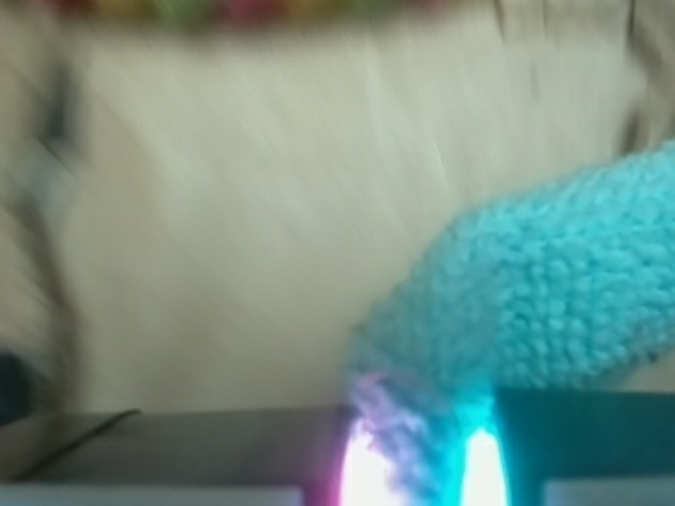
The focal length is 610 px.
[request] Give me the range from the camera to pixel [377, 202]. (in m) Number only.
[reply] 0.110
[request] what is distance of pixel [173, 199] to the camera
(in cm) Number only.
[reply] 11.2
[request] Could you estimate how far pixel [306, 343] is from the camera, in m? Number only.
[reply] 0.110
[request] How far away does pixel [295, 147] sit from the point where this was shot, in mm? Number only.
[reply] 112
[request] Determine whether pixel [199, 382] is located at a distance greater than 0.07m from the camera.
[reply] yes
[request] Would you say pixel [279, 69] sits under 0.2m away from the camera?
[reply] yes
